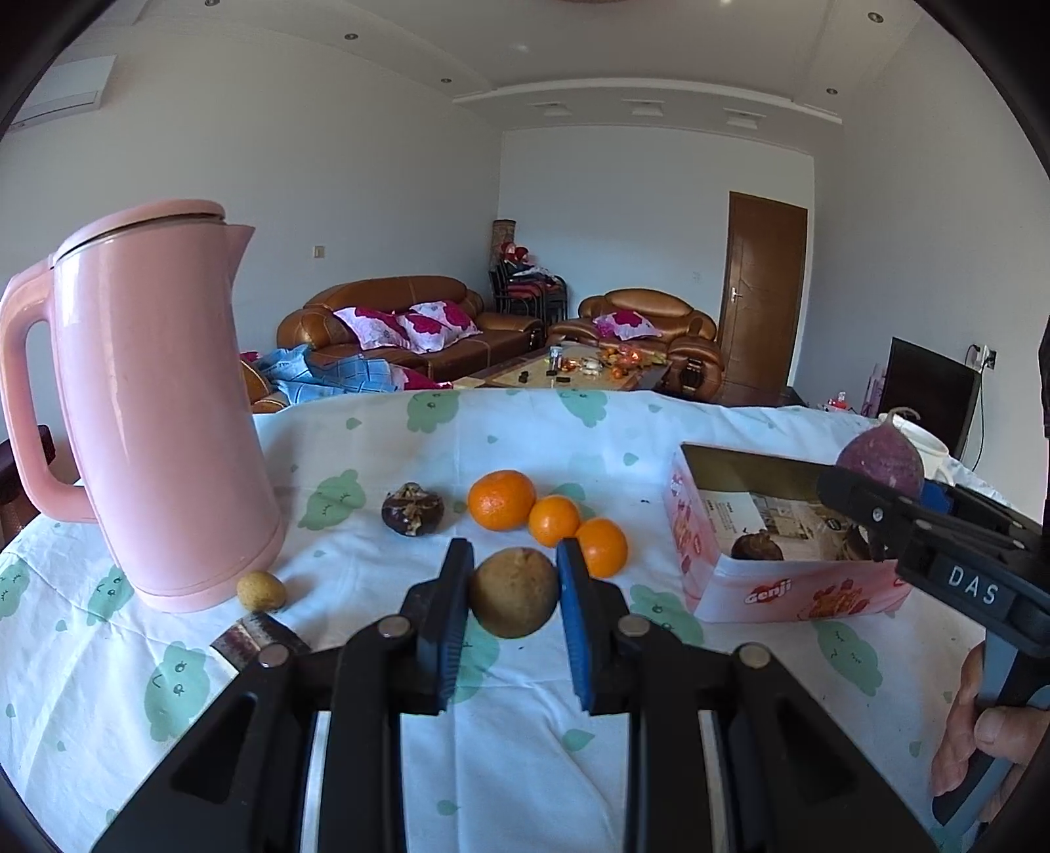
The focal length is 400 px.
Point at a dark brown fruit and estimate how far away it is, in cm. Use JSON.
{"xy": [412, 509], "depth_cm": 25.8}
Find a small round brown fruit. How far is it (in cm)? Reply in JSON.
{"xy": [514, 594], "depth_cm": 10.2}
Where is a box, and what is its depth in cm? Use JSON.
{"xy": [742, 584], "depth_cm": 18.5}
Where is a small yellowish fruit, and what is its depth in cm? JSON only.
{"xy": [261, 591], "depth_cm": 18.0}
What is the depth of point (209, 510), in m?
0.179
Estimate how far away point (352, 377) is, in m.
1.363
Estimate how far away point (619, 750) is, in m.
0.132
